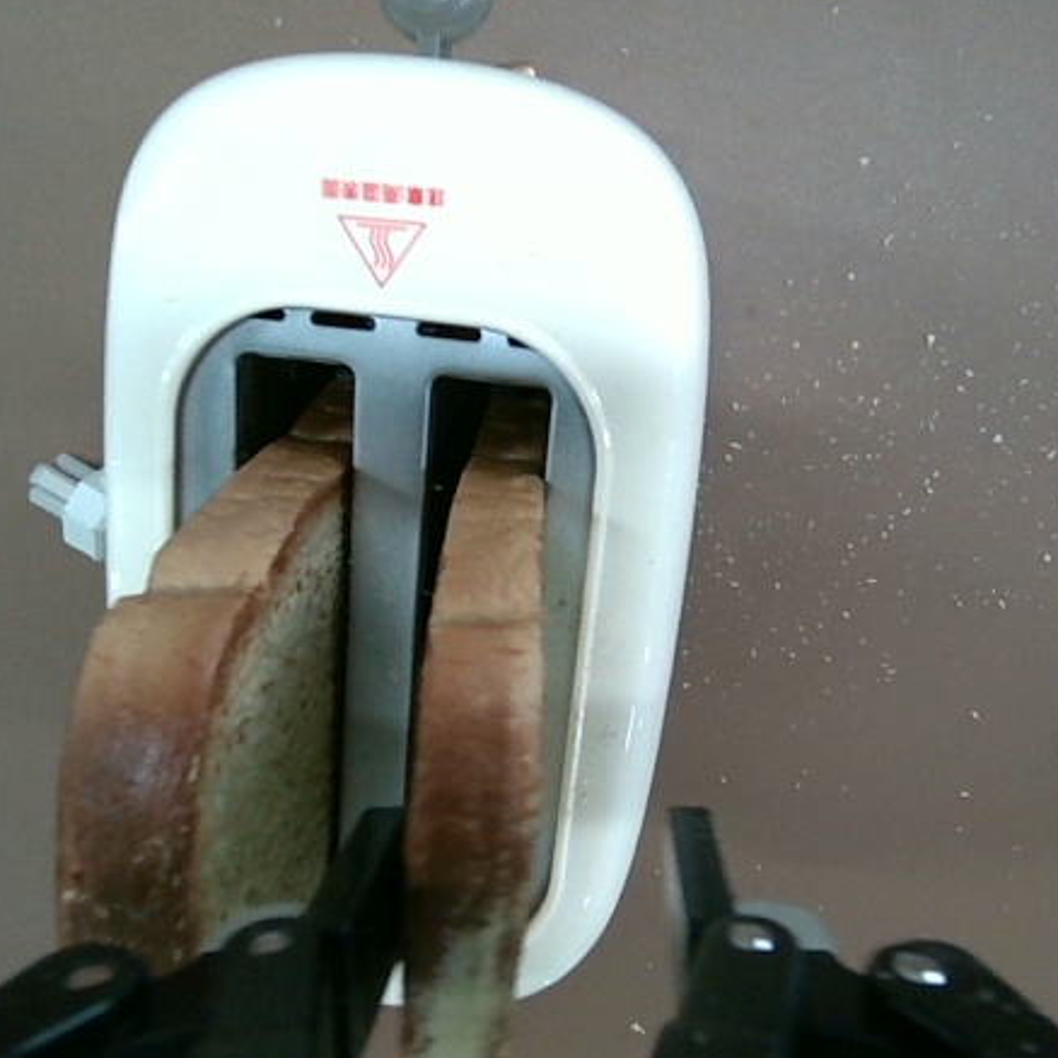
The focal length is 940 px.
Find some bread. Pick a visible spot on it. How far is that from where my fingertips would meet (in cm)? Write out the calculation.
Where the fingertips would meet: at (536, 856), depth ≈ 16.4 cm
Bread: at (472, 820), depth ≈ 12.6 cm
Ahead = object depth − fingertip depth = 12.6 − 16.4 = -3.8 cm
Right of the fingertips ≈ -0.6 cm
Down from the fingertips ≈ -1.9 cm
Total distance = √(ahead² + right² + down²) = √((-3.8)² + (-0.6)² + (-1.9)²) = 4.3 cm
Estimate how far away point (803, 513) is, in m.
0.36
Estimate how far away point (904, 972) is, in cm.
10.6
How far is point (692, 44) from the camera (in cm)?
31.8
